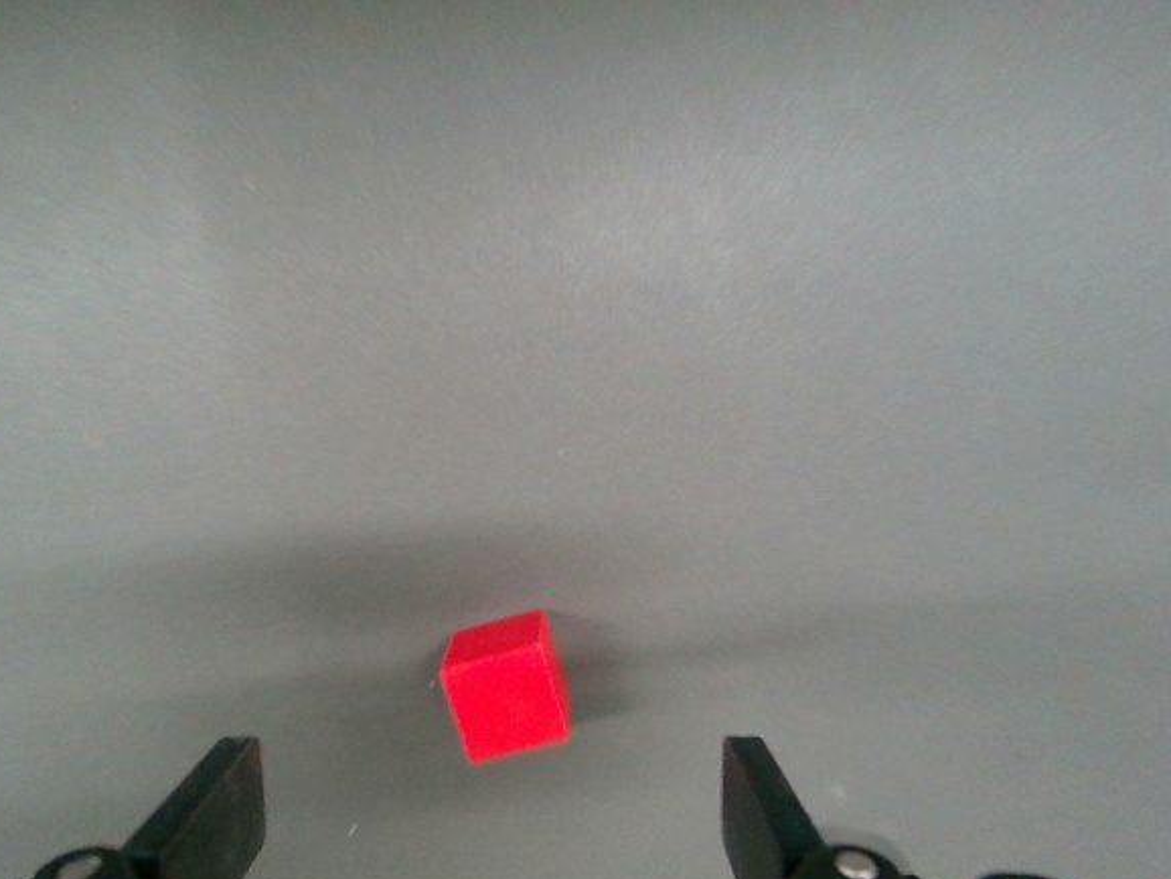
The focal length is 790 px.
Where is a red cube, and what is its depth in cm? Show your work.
Position in the image: (503, 677)
Edges: (487, 625), (522, 750)
Size in the image = √((522 − 487)² + (750 − 625)²) = 130 px
True size ≈ 4.4 cm
Depth = focal length × true size ÷ size in the image = 790 × 4.4 ÷ 130 = 26.7 cm
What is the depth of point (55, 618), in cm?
28.8
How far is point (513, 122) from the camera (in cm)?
25.8
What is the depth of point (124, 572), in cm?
28.5
